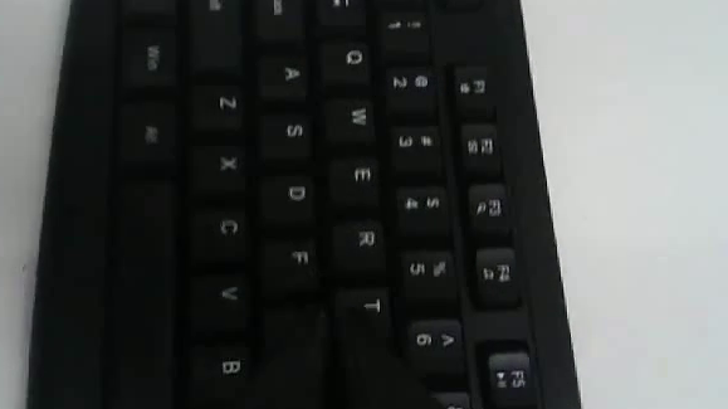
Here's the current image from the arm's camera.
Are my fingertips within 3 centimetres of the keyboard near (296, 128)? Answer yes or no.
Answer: no
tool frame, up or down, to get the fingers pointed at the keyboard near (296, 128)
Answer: up
